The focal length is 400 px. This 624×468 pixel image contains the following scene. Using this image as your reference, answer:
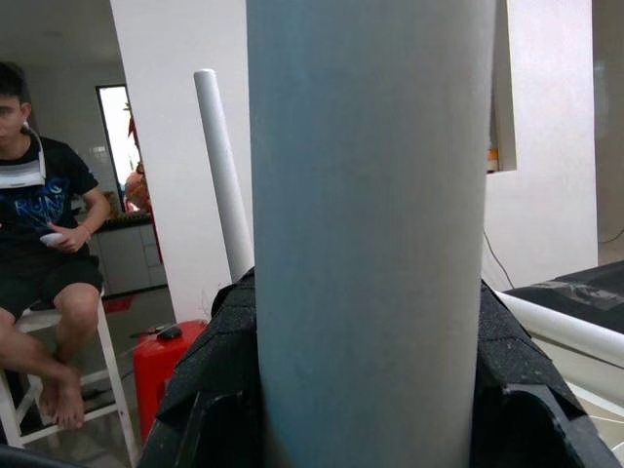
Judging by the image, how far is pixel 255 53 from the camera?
2.36 inches

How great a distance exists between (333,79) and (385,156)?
1.2 centimetres

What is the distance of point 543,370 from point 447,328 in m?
0.018

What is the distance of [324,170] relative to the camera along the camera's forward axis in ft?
0.177

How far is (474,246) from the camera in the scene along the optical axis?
59 millimetres

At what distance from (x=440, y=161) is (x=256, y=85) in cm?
3.0

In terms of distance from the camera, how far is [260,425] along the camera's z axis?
62mm

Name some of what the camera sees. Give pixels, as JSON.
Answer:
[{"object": "person", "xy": [40, 243]}, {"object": "red can", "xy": [152, 372]}]

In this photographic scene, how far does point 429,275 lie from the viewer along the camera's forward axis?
0.055m

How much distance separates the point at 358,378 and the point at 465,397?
0.72 inches

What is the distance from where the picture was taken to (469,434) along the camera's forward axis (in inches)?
2.45

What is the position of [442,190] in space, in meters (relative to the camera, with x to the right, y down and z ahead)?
(0.018, -0.005, 0.055)

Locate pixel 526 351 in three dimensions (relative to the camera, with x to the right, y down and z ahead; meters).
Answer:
(0.034, 0.020, 0.063)

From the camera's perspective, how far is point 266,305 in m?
0.060

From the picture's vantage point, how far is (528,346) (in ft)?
0.211
